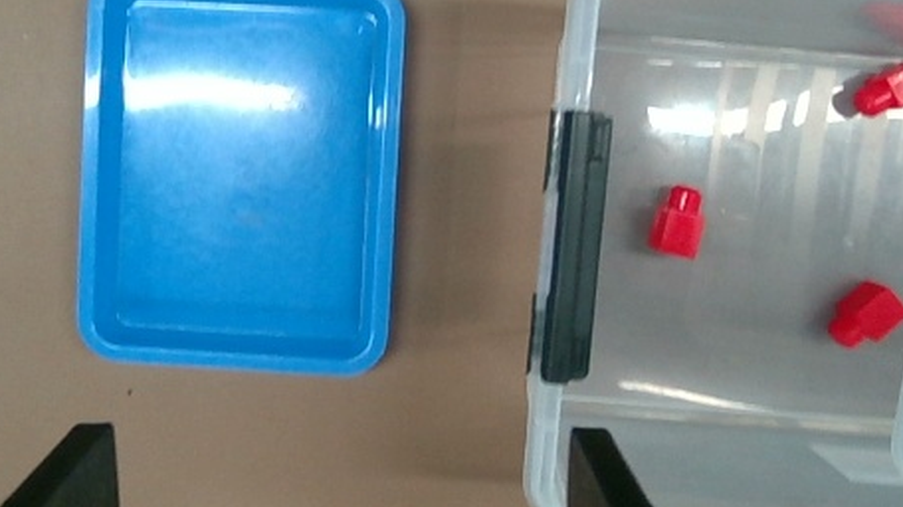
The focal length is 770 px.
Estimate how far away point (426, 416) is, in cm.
67.8
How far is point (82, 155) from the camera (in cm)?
66.9
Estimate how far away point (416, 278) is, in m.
0.670
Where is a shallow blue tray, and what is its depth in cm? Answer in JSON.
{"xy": [246, 90], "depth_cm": 66.2}
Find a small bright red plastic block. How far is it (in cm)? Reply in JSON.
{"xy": [870, 311], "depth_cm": 63.4}
